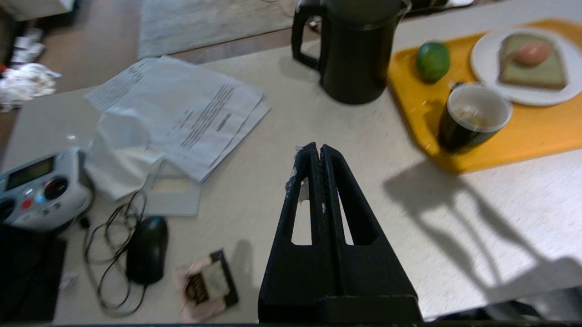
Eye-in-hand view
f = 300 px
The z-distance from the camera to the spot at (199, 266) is 48.5 centimeters.
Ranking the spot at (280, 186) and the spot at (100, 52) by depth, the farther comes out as the spot at (100, 52).
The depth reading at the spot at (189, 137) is 60.6 centimeters.
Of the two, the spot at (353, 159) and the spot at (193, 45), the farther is the spot at (193, 45).
